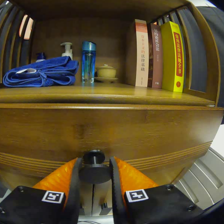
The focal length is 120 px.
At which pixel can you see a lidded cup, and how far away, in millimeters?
(107, 71), 407 millimeters

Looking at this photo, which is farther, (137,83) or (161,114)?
(137,83)

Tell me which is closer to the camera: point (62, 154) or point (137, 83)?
point (62, 154)

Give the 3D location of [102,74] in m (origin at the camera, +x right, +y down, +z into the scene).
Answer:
(-0.031, -0.152, 0.415)

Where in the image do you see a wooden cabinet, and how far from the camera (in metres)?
[91,129], 0.142 metres

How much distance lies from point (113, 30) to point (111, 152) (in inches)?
21.56

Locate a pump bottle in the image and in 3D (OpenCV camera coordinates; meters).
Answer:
(66,50), at (-0.166, -0.278, 0.396)

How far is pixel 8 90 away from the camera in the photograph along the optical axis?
0.179 meters

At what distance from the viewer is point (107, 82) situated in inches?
16.94

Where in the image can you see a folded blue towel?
(41, 73)

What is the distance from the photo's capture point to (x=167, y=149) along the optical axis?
185 millimetres

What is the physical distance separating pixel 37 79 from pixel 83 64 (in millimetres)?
243

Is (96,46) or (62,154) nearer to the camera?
(62,154)

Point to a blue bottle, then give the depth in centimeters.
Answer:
(88,61), 41.3 centimeters

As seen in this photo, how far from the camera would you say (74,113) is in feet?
0.434

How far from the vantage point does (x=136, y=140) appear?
6.38 inches

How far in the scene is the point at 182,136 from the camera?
0.617ft

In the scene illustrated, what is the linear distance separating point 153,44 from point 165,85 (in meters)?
0.160

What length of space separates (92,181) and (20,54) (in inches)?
19.52

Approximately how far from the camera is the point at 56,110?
12.7cm

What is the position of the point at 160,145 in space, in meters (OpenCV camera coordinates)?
(0.078, 0.060, 0.178)

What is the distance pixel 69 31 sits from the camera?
391mm
